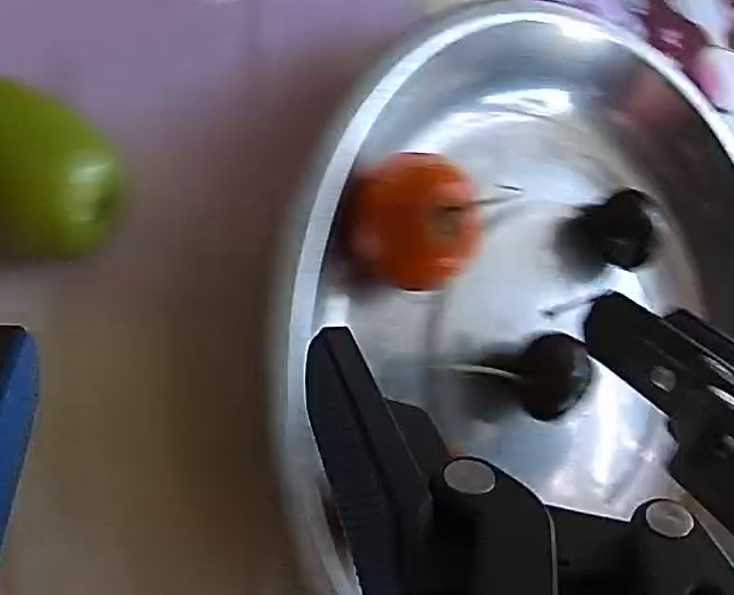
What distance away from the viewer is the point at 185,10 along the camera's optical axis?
185mm

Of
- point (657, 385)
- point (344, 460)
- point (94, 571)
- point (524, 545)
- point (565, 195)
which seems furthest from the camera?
point (565, 195)

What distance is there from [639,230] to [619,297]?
2.11 inches

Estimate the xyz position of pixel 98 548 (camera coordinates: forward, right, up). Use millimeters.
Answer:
(153, -60, -63)

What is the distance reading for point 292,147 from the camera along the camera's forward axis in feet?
0.634

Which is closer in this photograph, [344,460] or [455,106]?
[344,460]

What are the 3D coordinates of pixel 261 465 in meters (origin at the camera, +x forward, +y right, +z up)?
(0.176, -0.025, -0.044)

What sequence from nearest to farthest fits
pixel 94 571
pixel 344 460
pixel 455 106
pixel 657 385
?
pixel 344 460, pixel 94 571, pixel 657 385, pixel 455 106

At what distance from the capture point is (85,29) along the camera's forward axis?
17.0 cm

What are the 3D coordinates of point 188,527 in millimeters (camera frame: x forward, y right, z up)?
(165, -41, -58)

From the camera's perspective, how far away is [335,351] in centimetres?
11.6

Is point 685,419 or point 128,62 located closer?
point 685,419

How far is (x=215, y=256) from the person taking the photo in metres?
0.179

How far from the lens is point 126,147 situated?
6.72 inches

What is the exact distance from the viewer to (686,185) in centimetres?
26.8

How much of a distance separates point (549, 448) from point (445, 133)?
0.359 feet

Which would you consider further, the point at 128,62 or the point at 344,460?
the point at 128,62

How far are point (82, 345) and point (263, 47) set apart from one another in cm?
10.0

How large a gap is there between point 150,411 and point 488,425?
0.106m

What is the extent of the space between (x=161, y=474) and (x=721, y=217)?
23.7 centimetres

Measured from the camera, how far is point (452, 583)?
79 millimetres

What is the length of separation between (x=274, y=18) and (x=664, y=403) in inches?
6.12

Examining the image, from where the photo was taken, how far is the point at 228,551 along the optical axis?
0.169 metres
